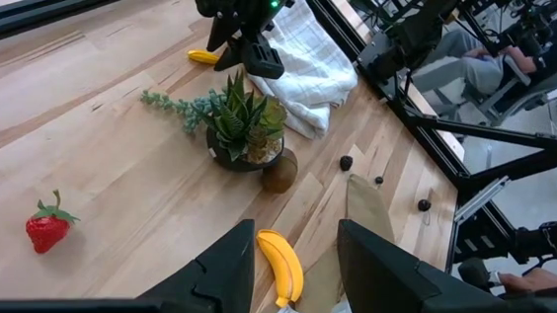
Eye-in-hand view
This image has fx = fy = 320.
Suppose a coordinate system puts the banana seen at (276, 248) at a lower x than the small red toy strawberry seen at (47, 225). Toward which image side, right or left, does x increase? Left.
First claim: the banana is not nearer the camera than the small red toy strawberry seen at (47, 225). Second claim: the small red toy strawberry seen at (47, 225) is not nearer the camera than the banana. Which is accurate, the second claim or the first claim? The first claim.
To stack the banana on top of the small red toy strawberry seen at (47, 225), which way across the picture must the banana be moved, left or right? Left.
